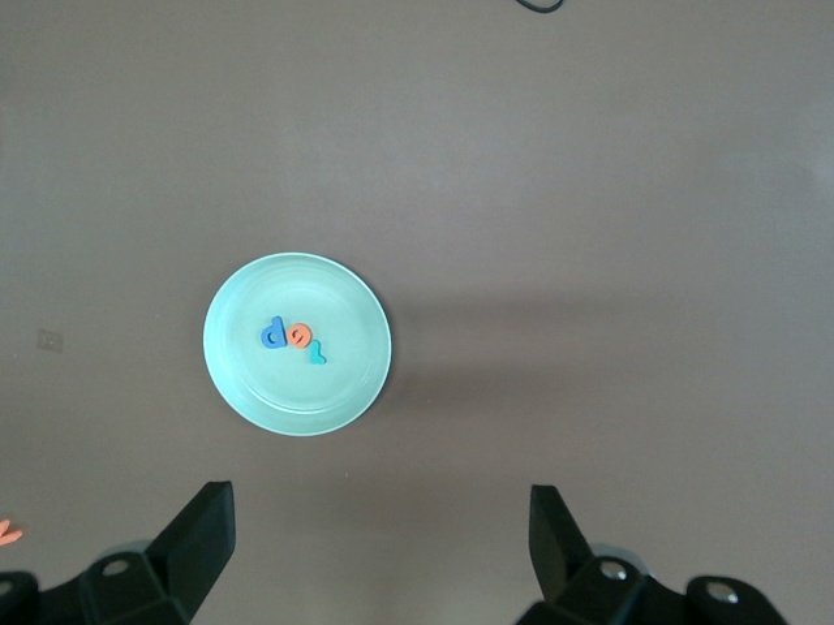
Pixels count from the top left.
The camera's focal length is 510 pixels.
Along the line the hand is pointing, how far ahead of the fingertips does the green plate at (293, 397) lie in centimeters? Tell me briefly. Still 38.8 centimetres.
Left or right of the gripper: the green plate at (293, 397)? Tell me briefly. I'm going with left.
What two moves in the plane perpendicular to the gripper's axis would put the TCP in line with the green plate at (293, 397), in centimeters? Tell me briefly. Go 12.5 centimetres left and 7.8 centimetres down.
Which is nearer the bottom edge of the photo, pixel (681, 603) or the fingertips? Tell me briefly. Pixel (681, 603) is closer to the bottom edge than the fingertips.
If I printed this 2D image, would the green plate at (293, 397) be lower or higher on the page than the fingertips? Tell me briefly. In the 2D image, the green plate at (293, 397) appears higher than the fingertips.
